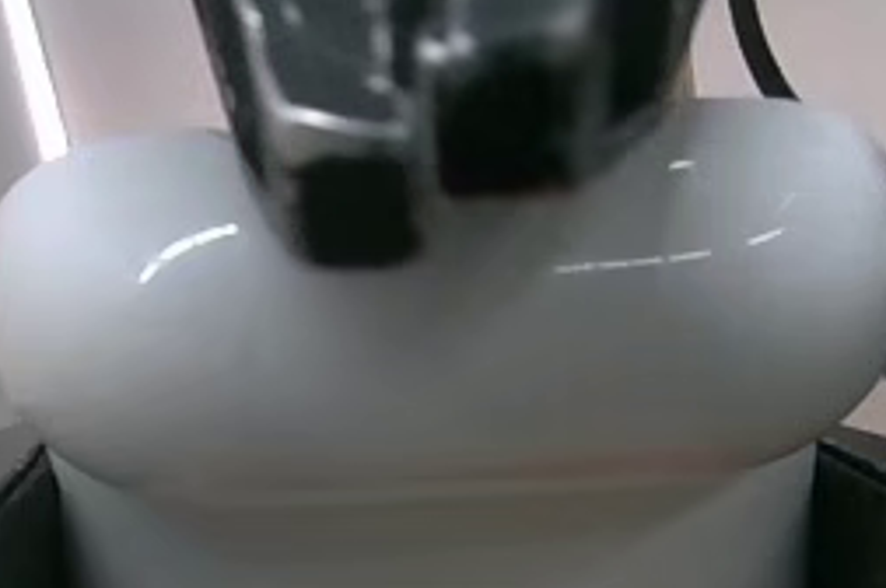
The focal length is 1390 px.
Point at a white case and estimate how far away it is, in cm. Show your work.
Pixel: (450, 481)
Opposite edges: (62, 490), (813, 443)
Span in the image = √((813 − 62)² + (490 − 443)²) = 752 px
Real span ≈ 4.4 cm
Depth = focal length × real span ÷ span in the image = 1390 × 4.4 ÷ 752 = 8.1 cm
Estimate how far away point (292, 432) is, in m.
0.072
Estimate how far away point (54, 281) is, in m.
0.071
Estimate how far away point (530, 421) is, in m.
0.071
